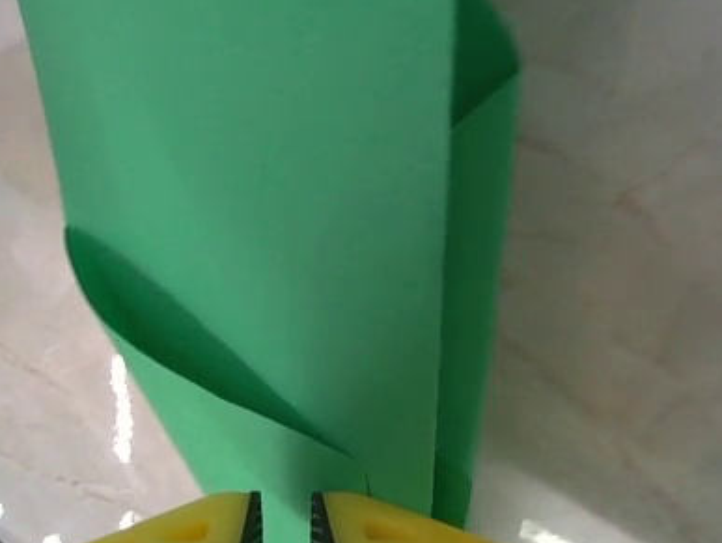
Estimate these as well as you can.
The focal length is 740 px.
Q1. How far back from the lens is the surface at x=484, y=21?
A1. About 0.078 m

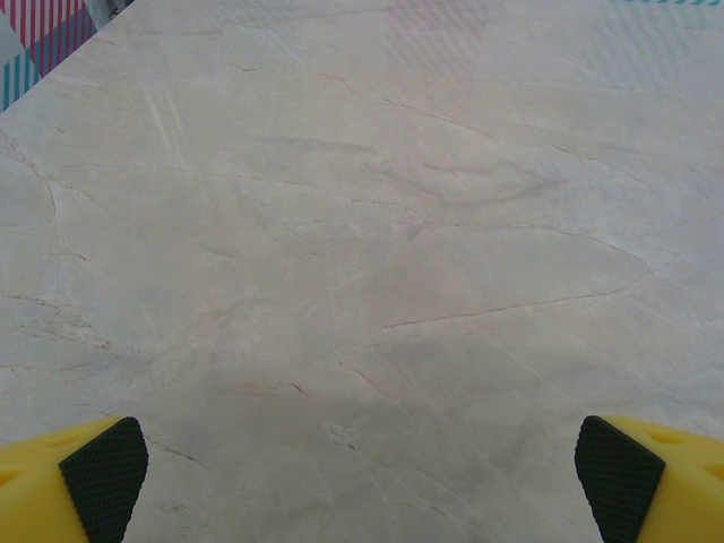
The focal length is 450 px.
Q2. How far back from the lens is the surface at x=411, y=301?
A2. About 0.180 m

